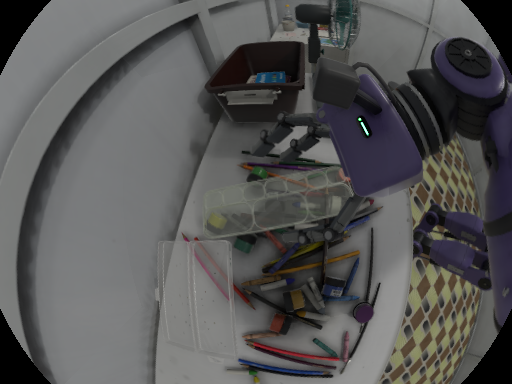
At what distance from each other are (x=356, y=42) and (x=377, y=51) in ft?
0.894

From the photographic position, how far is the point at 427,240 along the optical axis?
44.4 centimetres

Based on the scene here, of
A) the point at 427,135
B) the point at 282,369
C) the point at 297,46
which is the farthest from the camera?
the point at 297,46

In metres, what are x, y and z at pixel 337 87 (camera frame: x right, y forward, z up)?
(0.043, 0.071, 0.055)

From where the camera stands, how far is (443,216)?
44.2cm

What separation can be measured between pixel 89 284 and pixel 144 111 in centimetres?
29.9

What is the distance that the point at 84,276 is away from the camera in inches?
5.21

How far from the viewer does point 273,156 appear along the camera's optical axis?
34.2 cm

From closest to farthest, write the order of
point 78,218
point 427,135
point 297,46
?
1. point 427,135
2. point 78,218
3. point 297,46

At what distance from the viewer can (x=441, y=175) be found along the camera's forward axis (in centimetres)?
97.3

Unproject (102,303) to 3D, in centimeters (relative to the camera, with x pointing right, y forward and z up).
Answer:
(-25.4, 15.2, -18.4)

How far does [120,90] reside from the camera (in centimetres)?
16.7

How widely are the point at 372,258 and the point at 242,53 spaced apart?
0.636 m

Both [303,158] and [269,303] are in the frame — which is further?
[303,158]

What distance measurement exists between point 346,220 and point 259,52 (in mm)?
553

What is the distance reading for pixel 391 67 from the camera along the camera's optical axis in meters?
1.147

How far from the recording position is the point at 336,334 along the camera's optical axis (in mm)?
191

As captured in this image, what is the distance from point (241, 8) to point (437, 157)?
85.75 inches

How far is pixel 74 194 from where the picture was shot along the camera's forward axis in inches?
5.08

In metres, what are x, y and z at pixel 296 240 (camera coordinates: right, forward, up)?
(0.048, 0.191, -0.058)

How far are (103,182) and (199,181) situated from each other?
20.5 cm

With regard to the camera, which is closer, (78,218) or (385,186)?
(385,186)

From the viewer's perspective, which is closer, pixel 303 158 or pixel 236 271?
pixel 236 271
